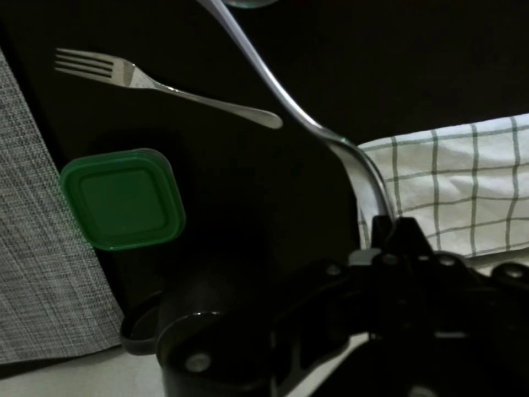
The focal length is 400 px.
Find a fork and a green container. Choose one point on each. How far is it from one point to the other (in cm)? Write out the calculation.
Fork: pixel (97, 66), depth ≈ 32.4 cm
Green container: pixel (119, 186), depth ≈ 34.1 cm
Gap in the image plane ≈ 9.6 cm
Depth gap = 34.1 − 32.4 = 1.7 cm
Total distance = √(gap in the image plane² + depth gap²) = √(9.6² + 1.7²) = 9.7 cm
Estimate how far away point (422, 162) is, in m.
0.393
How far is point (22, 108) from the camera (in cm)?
32.8
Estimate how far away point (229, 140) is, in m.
0.371
